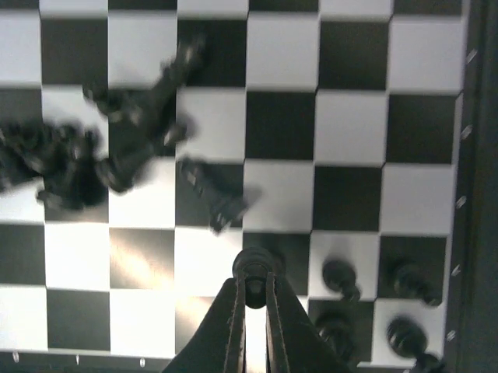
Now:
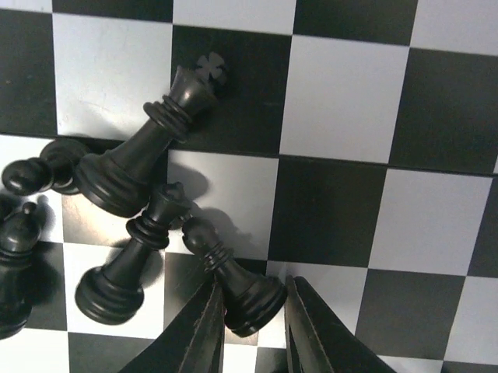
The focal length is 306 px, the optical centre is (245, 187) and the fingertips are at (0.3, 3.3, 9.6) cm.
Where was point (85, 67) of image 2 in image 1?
[126, 47]
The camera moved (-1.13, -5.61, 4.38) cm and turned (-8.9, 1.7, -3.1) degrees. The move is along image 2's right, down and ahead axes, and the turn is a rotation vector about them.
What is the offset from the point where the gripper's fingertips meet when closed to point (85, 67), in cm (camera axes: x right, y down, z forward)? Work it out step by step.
Same point in image 1: (126, 47)
Lens distortion: small
Corrected for the turn = (126, 47) rotated by (8.9, -1.7, 3.1) degrees = (114, -25)
Parallax in y = -25 − 67 = -92 px
Pixels from centre = -25 − 187 = -212 px
Depth = (focal length × move down − pixels from centre × move ahead) ÷ parallax = (306 × (-5.61) − (-212) × 4.38) ÷ (-92) = (-1716.66 − (-928.56)) ÷ (-92) = -788.1 ÷ (-92) = 8.6 cm
Right of the camera = (x − centre x) × depth ÷ focal length = (85 − 245) × 8.6 ÷ 306 = -4.5 cm
Down from the camera = (y − centre y) × depth ÷ focal length = (67 − 187) × 8.6 ÷ 306 = -3.4 cm
Offset = (right, down, depth) − fingertips = (-4.5, -3.4, 8.6) − (0.3, 3.3, 9.6) = (-4.8, -6.7, -1.0) cm
Between the fingers? no
